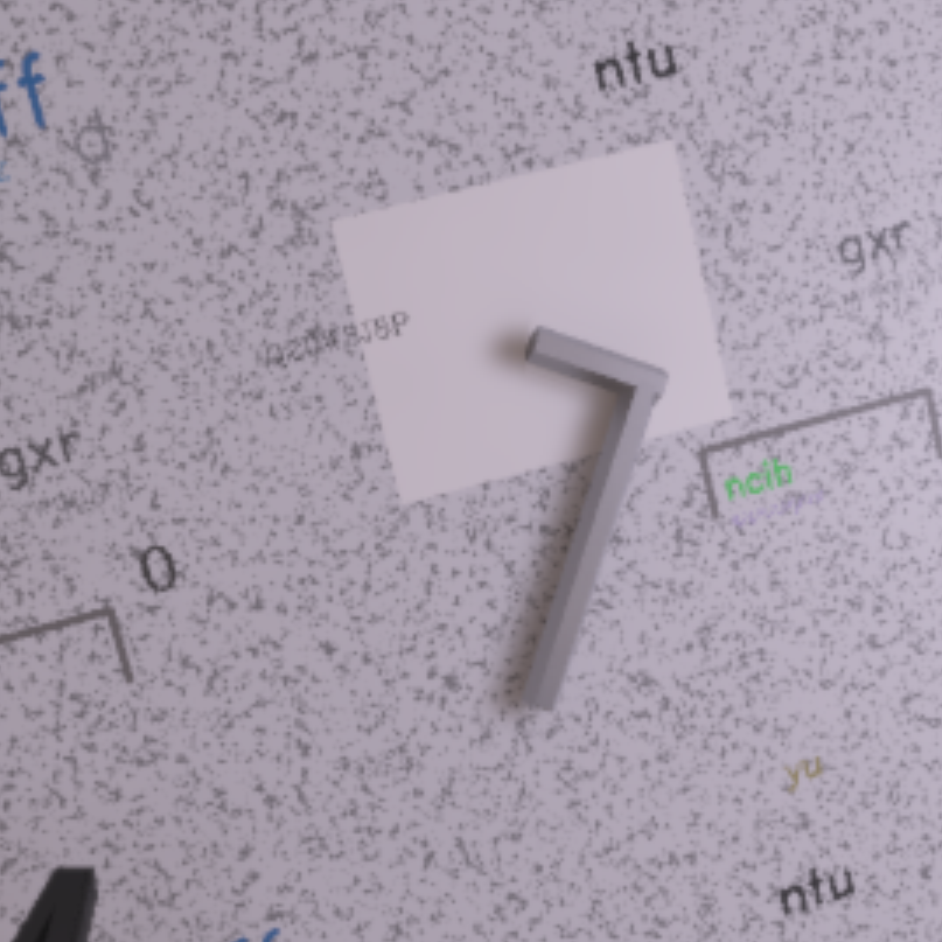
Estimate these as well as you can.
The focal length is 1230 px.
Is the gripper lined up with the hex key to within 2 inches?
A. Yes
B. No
A. Yes

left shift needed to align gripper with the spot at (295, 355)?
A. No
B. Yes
B. Yes

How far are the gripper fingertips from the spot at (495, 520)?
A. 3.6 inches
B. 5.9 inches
A. 3.6 inches

